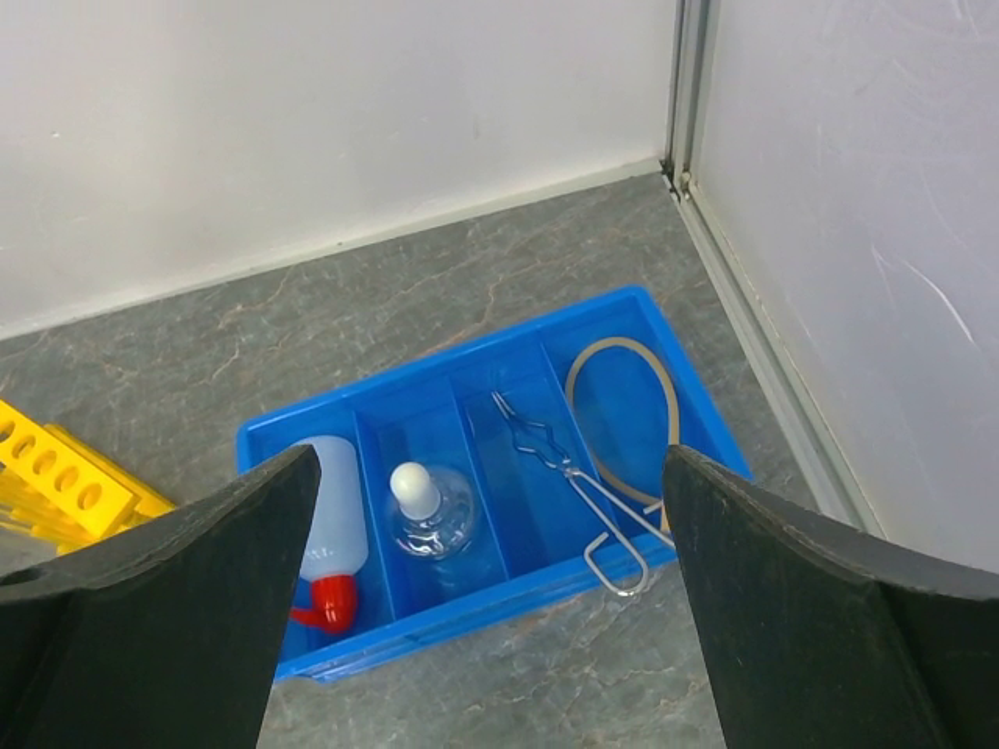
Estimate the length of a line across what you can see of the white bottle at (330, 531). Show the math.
Real size ≈ 14.7 cm
Edge pixels: (327, 631), (334, 437)
Apparent size = √((334 - 327)² + (631 - 437)²) = 194 px
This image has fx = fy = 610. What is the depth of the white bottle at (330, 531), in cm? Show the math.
Distance from the camera = focal length · real size / apparent size = 610 · 14.7 / 194 = 46.2 cm
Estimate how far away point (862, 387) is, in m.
0.452
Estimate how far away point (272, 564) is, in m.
0.118
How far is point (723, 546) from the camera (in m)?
0.110
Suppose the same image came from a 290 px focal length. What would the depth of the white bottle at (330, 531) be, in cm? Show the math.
Distance from the camera = focal length · real size / apparent size = 290 · 14.7 / 194 = 22.0 cm
